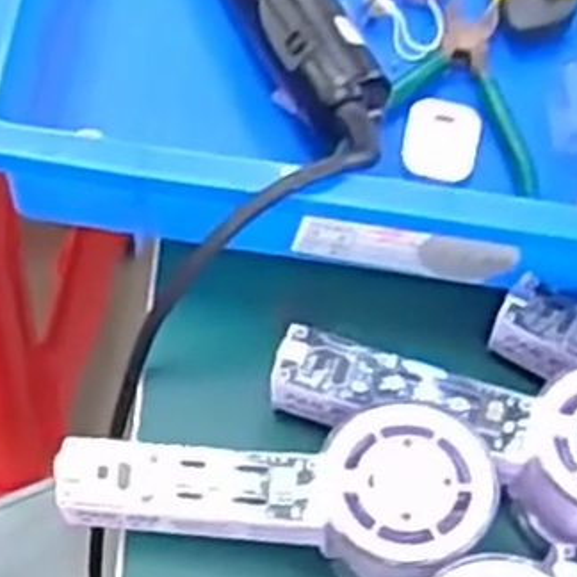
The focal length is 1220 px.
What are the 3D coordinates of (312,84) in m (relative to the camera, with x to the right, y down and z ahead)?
(0.009, -0.083, 0.508)

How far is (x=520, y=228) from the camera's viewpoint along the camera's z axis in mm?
451

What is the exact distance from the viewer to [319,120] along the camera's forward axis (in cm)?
51.1

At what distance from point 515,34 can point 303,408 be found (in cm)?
21.5

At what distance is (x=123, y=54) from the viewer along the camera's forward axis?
0.56 metres

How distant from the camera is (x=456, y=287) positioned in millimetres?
513

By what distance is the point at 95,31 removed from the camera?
0.57 m

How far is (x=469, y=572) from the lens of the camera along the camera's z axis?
40.0 centimetres

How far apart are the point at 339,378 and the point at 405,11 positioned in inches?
8.24

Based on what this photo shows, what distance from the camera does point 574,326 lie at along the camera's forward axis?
483 millimetres

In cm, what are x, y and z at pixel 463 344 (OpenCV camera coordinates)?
(7.1, 2.3, 51.4)

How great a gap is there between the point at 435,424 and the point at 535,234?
82 millimetres

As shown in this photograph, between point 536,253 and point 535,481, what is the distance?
8.8 centimetres

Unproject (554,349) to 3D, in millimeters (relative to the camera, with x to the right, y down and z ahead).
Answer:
(101, 24, 483)

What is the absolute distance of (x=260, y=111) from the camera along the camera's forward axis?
54.8cm

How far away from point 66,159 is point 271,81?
0.14 m

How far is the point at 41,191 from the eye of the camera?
0.46m

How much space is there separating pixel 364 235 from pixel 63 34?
18.5 centimetres
